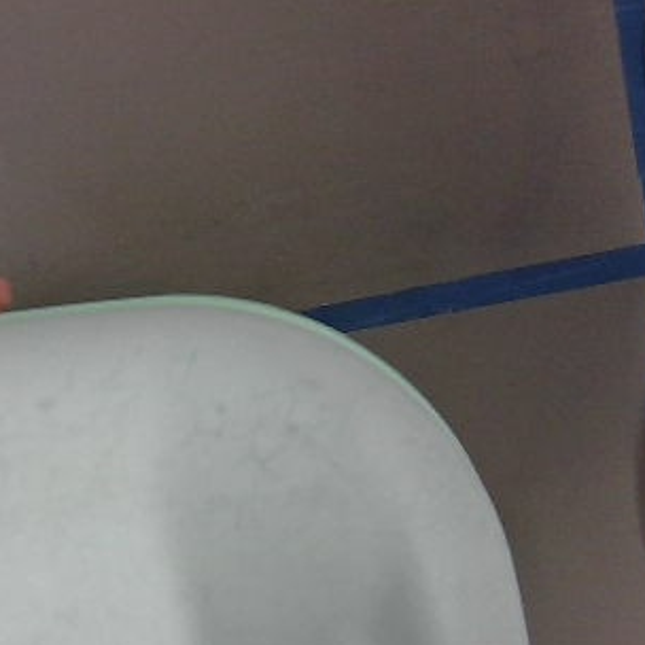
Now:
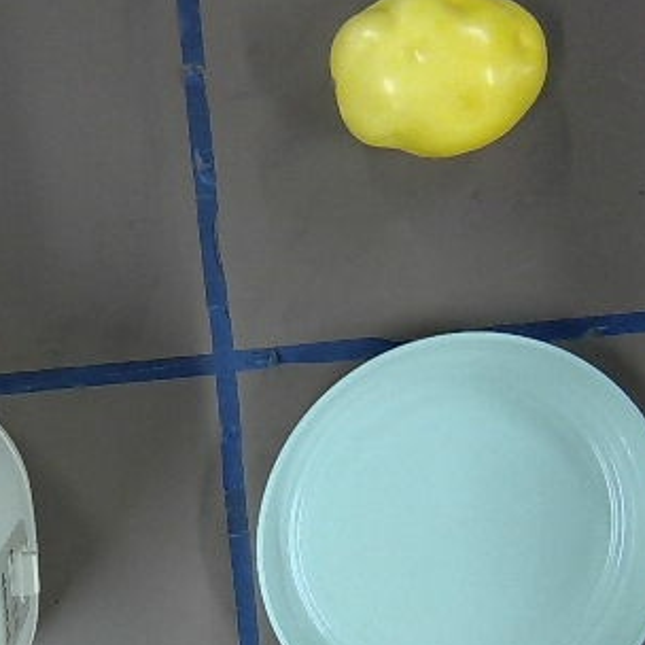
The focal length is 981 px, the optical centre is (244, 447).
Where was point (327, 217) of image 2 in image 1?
out of view
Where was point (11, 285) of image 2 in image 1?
[348, 171]
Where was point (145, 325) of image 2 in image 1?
[546, 211]
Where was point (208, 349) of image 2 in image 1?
[643, 237]
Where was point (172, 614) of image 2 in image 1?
[603, 635]
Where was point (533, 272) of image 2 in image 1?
out of view
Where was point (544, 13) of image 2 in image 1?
out of view
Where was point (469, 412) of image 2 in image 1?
out of view
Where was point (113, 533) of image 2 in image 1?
[511, 522]
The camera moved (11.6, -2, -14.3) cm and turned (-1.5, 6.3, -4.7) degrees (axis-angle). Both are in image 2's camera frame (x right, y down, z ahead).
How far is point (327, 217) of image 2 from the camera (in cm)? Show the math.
In image 1: out of view, so can't triangulate
Estimated depth ≈ 46.1 cm
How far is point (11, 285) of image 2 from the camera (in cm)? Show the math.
In image 1: (348, 171)
Lens distortion: small
Corrected for the turn = (348, 171) rotated by (1.5, -6.3, 4.7) degrees = (264, 150)
Parallax in x = 264 - 11 = 253 px
Pixels from centre = 264 - 244 = 20 px
Depth = (focal length · move right - pixels from centre · move ahead) / parallax = (981 · 11.6 - 20 · (-14.3)) / 253 = (11379.6 - (-286)) / 253 = 11665.6 / 253 = 46.1 cm
